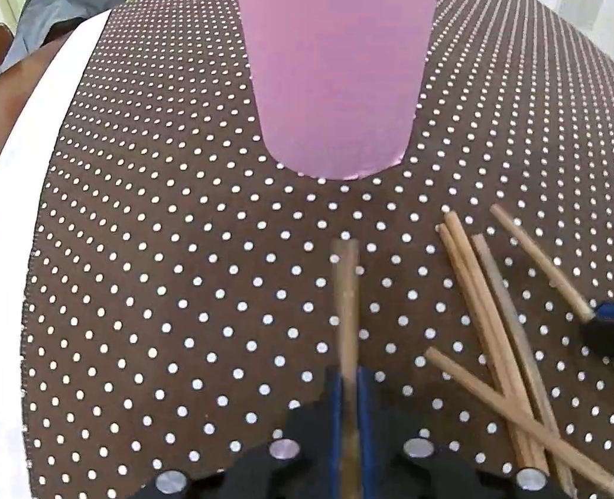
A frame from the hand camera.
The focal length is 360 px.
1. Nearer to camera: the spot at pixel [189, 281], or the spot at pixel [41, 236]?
the spot at pixel [189, 281]
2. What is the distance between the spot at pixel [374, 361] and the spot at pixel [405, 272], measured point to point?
4.1 centimeters
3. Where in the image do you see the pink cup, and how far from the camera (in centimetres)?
[336, 55], 12.2 centimeters
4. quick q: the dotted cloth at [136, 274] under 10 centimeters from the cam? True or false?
false
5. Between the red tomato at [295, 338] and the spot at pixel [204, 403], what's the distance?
can't see any red tomato
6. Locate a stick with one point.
[346, 304]
